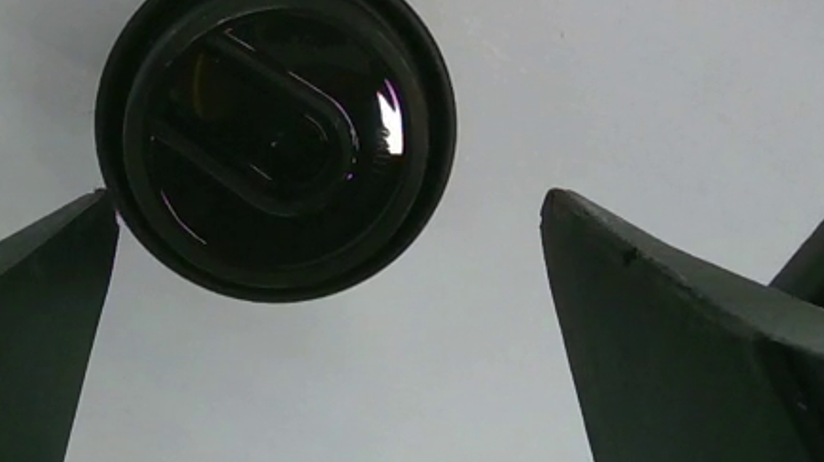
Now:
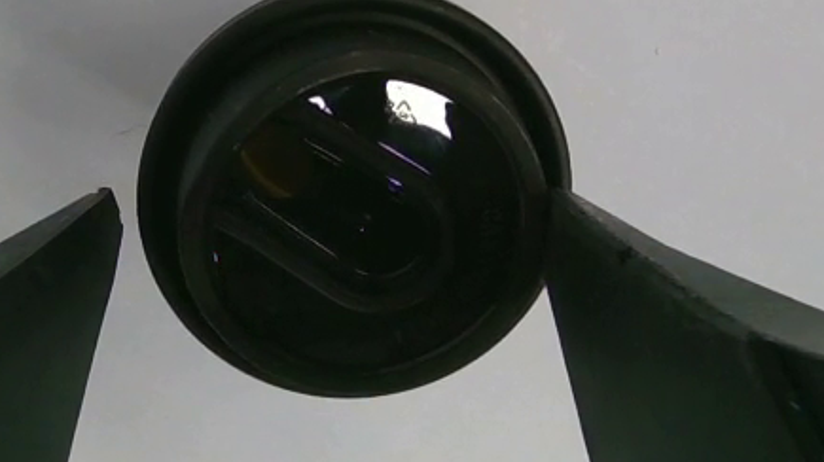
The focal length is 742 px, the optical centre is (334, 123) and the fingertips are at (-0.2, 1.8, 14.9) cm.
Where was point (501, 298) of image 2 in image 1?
[392, 202]
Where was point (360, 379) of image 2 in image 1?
[277, 273]
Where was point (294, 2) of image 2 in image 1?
out of view
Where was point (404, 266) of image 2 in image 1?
[310, 176]
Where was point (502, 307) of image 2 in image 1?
[393, 210]
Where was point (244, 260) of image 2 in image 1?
[177, 166]
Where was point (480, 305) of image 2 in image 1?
[375, 210]
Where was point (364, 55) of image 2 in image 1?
out of view
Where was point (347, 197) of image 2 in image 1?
[264, 119]
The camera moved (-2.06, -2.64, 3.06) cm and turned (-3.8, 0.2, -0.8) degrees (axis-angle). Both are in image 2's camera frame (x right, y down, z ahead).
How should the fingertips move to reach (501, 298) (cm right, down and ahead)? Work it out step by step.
In image 1: (392, 202)
Lens distortion: small
Without the rotation = (392, 202) rotated by (3.8, -0.2, 0.8) degrees = (388, 153)
Disparity in y = 153 − 298 = -145 px
Pixels from centre = 153 − 123 = 30 px
Depth = (focal length × move down − pixels from centre × move ahead) / disparity = (742 × (-2.64) − 30 × 3.06) / (-145) = (-1958.88 − 91.8) / (-145) = -2050.68 / (-145) = 14.1 cm
Right of the camera = (x − centre x) × depth / focal length = (501 − 334) × 14.1 / 742 = 3.2 cm
Down from the camera = (y − centre y) × depth / focal length = (298 − 123) × 14.1 / 742 = 3.3 cm
Offset = (right, down, depth) − fingertips = (3.2, 3.3, 14.1) − (-0.2, 1.8, 14.9) = (3.4, 1.5, -0.8) cm
Between the fingers? maybe
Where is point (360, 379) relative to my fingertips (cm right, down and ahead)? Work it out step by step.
In image 1: (277, 273)
Lens distortion: small
Without the rotation = (277, 273) rotated by (3.8, -0.2, 0.8) degrees = (273, 222)
Disparity in y = 222 − 379 = -157 px
Pixels from centre = 222 − 123 = 99 px
Depth = (focal length × move down − pixels from centre × move ahead) / disparity = (742 × (-2.64) − 99 × 3.06) / (-157) = (-1958.88 − 302.94) / (-157) = -2261.82 / (-157) = 14.4 cm
Right of the camera = (x − centre x) × depth / focal length = (360 − 334) × 14.4 / 742 = 0.5 cm
Down from the camera = (y − centre y) × depth / focal length = (379 − 123) × 14.4 / 742 = 5.0 cm
Offset = (right, down, depth) − fingertips = (0.5, 5.0, 14.4) − (-0.2, 1.8, 14.9) = (0.7, 3.2, -0.5) cm
Between the fingers? maybe
